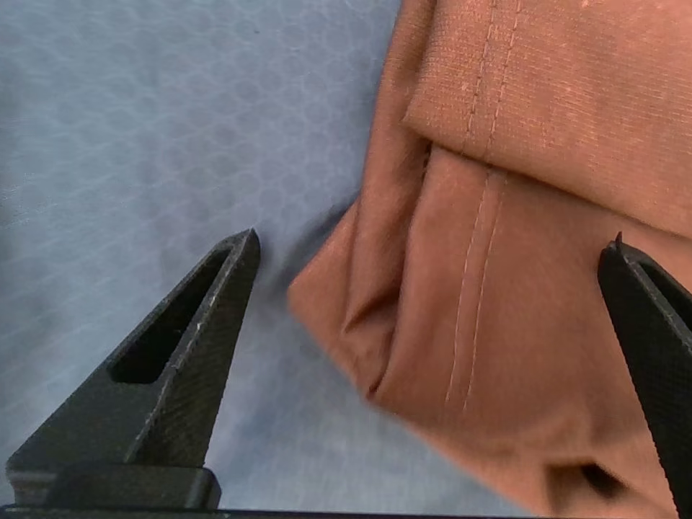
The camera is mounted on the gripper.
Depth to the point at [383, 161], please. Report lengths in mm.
Its depth is about 128mm.
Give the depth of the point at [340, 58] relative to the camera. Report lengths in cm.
That's 14.3cm.
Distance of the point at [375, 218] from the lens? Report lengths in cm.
12.7cm from the camera.
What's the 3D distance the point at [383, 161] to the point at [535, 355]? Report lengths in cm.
Best guess: 6.7cm.
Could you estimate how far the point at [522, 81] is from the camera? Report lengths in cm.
About 11.0cm from the camera.
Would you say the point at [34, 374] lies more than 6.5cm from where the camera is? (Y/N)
Y.
